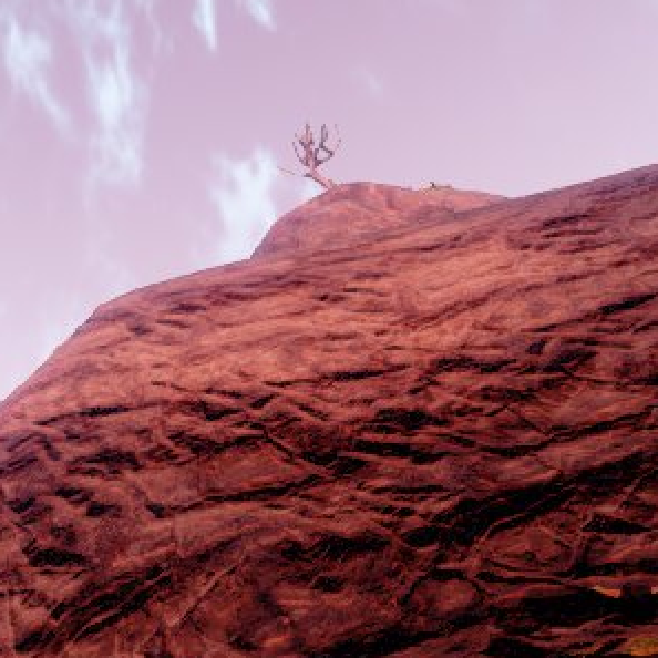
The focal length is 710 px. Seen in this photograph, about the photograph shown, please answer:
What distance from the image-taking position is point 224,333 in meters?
10.2

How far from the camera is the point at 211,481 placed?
6.44 meters

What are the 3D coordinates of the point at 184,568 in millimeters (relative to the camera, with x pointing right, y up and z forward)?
(-1083, -1825, 5240)

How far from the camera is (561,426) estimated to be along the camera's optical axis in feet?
18.9

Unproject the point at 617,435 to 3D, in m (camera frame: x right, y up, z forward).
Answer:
(2.22, -0.84, 5.34)

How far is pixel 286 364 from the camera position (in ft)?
28.7

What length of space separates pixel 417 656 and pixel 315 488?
235cm

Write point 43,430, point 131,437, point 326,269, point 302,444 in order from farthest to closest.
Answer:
point 326,269 > point 43,430 > point 131,437 > point 302,444

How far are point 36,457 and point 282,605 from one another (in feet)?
14.8

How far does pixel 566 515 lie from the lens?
14.7ft

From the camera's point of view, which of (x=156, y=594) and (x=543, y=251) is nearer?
(x=156, y=594)

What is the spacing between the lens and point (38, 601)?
5527 millimetres

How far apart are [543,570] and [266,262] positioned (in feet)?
34.7

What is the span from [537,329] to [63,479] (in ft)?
17.3

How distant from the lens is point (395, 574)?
14.6 ft

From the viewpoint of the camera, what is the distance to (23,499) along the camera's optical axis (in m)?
7.03

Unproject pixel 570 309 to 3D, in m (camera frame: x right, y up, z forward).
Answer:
(2.73, 0.19, 7.97)

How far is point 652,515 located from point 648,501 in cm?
17

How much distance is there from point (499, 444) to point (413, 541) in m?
1.43

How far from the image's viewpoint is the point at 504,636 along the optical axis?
3514 mm

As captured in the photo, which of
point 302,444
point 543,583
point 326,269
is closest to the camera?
point 543,583

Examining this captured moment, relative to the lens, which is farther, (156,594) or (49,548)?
(49,548)

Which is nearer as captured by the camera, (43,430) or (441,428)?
(441,428)
